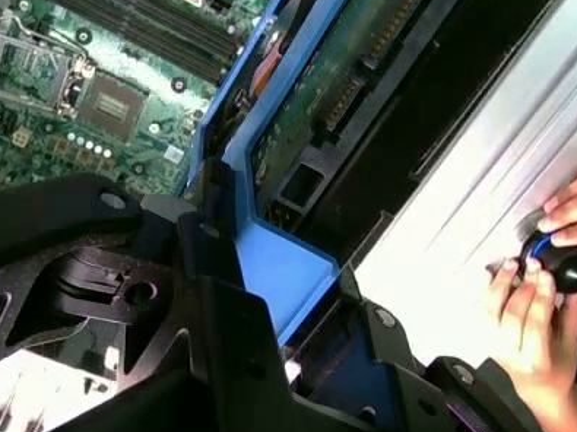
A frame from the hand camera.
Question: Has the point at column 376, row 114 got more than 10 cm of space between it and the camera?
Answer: Yes.

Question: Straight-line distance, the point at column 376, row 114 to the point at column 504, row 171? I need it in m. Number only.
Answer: 0.413

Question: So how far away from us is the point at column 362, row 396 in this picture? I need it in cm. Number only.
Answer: 10.8

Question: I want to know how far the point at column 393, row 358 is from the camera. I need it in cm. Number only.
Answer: 11.5

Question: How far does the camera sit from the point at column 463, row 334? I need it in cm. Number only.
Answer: 58.2

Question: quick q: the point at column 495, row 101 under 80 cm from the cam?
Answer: Yes.

